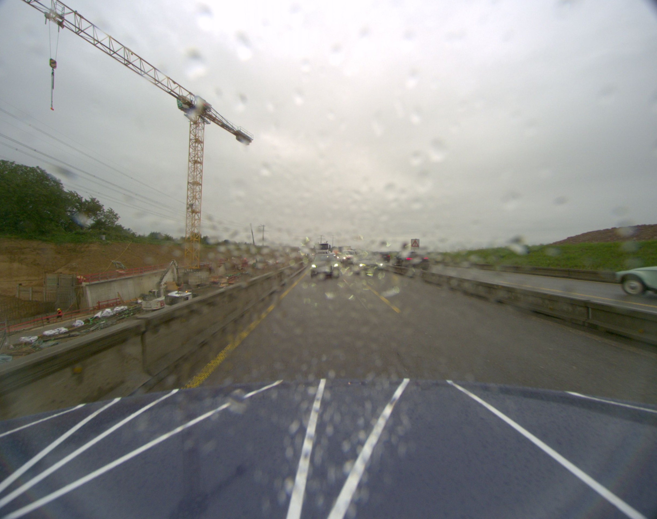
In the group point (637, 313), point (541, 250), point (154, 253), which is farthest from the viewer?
point (154, 253)

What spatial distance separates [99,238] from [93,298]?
72.9 ft

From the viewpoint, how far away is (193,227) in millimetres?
43426

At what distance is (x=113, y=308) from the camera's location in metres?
36.9

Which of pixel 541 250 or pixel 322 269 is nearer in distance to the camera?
pixel 322 269

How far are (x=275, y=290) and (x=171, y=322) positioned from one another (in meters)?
6.72

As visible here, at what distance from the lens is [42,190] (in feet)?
147

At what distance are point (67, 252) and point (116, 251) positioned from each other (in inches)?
286

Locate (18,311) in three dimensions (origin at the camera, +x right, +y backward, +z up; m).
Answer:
(-40.52, -31.47, -6.81)

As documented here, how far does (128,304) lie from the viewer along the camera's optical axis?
1453 inches

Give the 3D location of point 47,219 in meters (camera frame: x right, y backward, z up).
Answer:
(-57.32, -48.96, 8.12)

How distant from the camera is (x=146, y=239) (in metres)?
70.4

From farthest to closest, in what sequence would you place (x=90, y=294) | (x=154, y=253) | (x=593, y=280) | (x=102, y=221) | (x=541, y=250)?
1. (x=102, y=221)
2. (x=154, y=253)
3. (x=90, y=294)
4. (x=541, y=250)
5. (x=593, y=280)

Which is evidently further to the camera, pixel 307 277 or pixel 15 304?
pixel 15 304

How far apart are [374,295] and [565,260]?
66.9 feet

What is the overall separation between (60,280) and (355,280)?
149 ft

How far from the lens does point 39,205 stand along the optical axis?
154ft

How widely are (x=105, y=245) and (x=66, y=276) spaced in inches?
627

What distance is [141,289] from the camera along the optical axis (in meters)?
44.4

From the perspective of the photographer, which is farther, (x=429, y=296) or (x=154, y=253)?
(x=154, y=253)

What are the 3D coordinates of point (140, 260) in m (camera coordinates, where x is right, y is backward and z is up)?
(-39.85, -51.50, -0.29)

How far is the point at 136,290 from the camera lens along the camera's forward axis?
43.2 metres

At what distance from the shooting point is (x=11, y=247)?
41.2 metres
